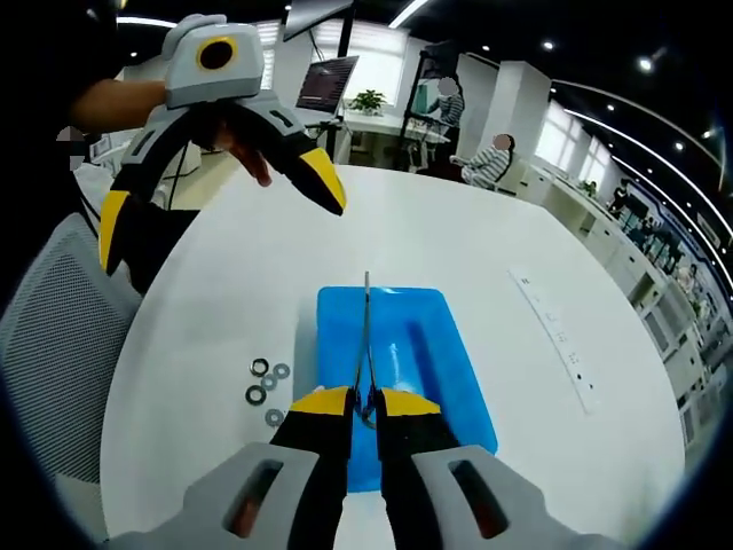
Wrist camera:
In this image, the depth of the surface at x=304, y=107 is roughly 75.1 cm.
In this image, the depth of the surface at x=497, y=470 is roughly 4.4 cm.
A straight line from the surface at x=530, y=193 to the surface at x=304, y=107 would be 292.5 cm long.
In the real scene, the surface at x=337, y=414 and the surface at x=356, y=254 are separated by 28.1 cm, point to point.
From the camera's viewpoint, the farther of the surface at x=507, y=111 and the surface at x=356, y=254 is the surface at x=507, y=111.
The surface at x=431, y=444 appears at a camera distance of 6.1 cm.
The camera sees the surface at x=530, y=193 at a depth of 244.9 cm.
